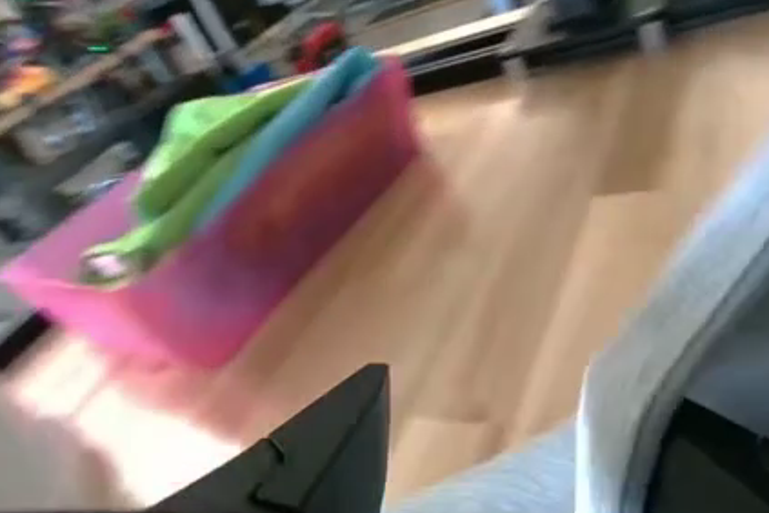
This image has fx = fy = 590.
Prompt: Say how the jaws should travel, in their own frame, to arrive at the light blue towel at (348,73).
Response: 7.5 centimeters left / 5.8 centimeters up / 30.5 centimeters forward

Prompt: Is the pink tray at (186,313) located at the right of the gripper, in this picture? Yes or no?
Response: no

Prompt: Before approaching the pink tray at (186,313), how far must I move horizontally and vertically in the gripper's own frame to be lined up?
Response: 14.8 centimeters left / 6.1 centimeters down

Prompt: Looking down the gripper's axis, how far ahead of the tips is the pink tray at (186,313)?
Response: 18.8 centimeters

